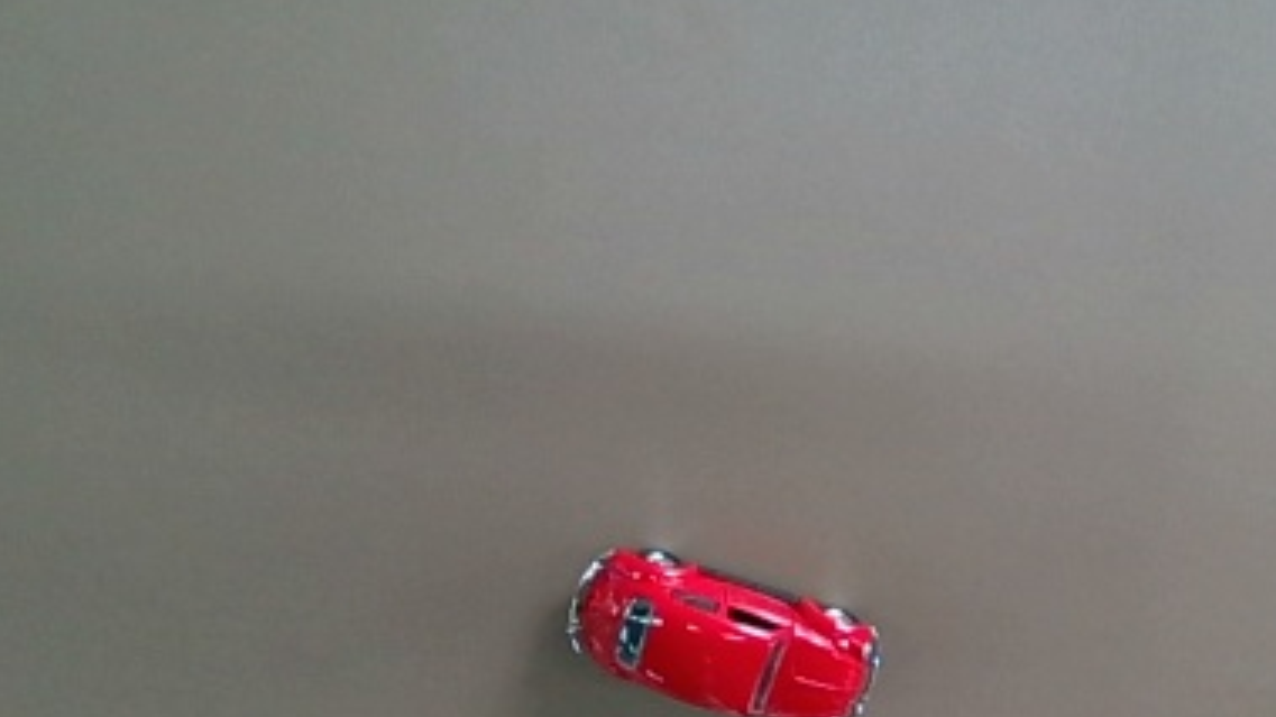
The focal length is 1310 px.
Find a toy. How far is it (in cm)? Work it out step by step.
Location: (718, 641)
Endpoints: (574, 593), (865, 688)
Size in pixels = √((865 − 574)² + (688 − 593)²) = 306 px
Real size ≈ 10.9 cm
Depth = focal length × real size / size in pixels = 1310 × 10.9 / 306 = 46.7 cm
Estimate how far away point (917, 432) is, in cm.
47.3
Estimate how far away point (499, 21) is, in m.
0.435
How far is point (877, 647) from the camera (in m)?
0.489
